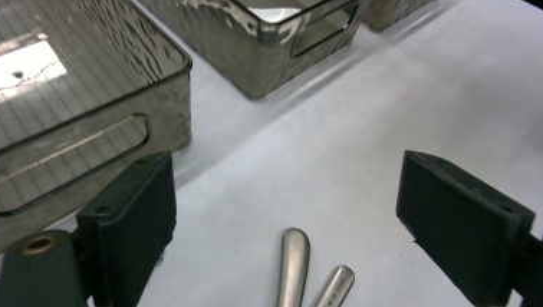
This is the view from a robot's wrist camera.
What is the distance between pixel column 177, row 171 and pixel column 132, row 283, measured point to point? (in inches) No need to be exact. Format: JSON
Answer:
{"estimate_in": 6}
Roughly how far is pixel column 158, row 297 from pixel column 368, row 83 in the actual scene? (in inches) No need to be exact. Format: JSON
Answer:
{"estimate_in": 10}
Does the camera see pixel column 379, row 19 from a shorter distance than pixel column 177, row 171? Format: JSON
Answer:
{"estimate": false}
Find the real distance, not the image one, between pixel column 427, row 210 and pixel column 461, row 119. (in inches) No need to be exact. Format: JSON
Answer:
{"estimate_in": 10}
Tell me: pixel column 427, row 210 or pixel column 461, row 119, which is nearer the camera? Format: JSON
Answer:
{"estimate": "pixel column 427, row 210"}
